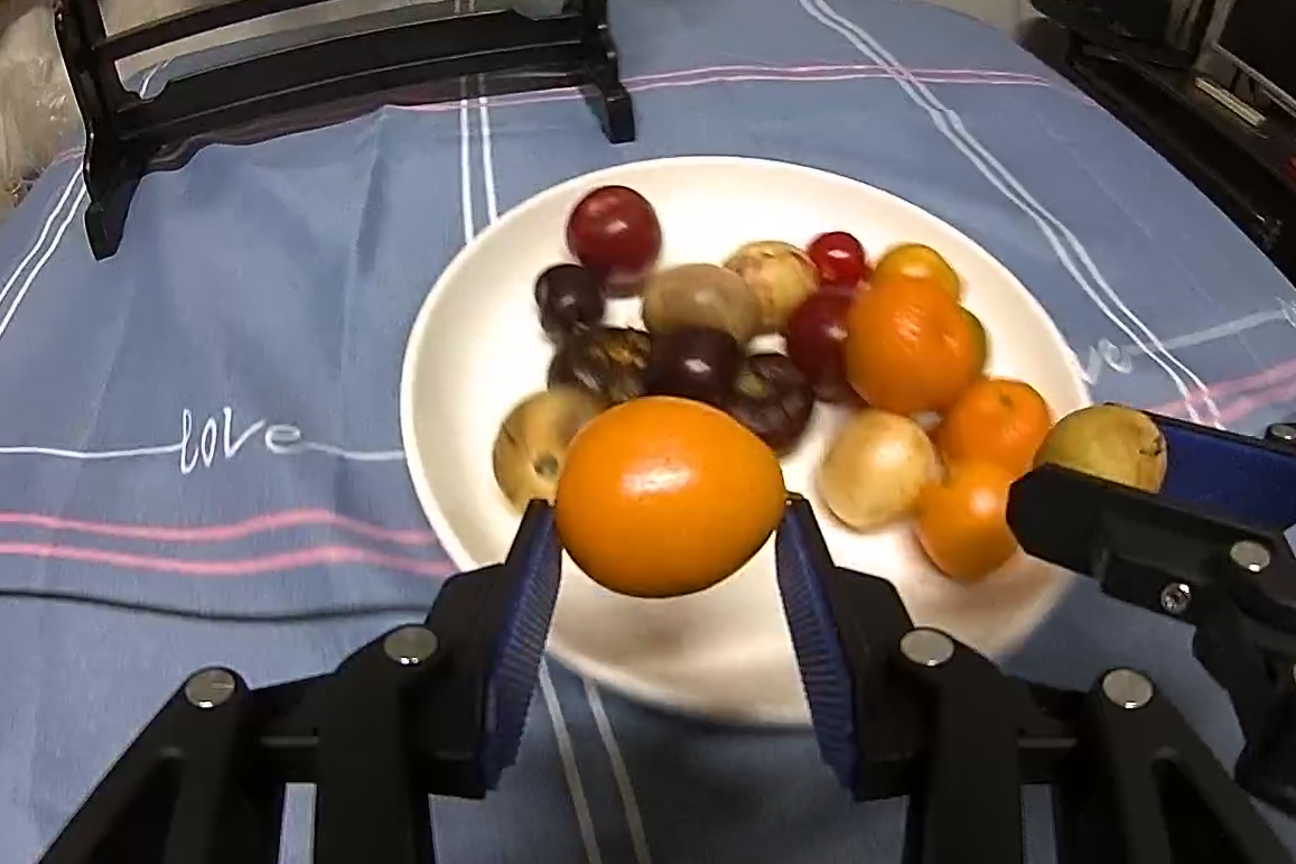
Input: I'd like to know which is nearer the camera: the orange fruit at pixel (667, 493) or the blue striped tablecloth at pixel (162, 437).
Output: The orange fruit
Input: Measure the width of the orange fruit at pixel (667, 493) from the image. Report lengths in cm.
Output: 3.6 centimetres
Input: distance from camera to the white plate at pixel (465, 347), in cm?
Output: 24.8 centimetres
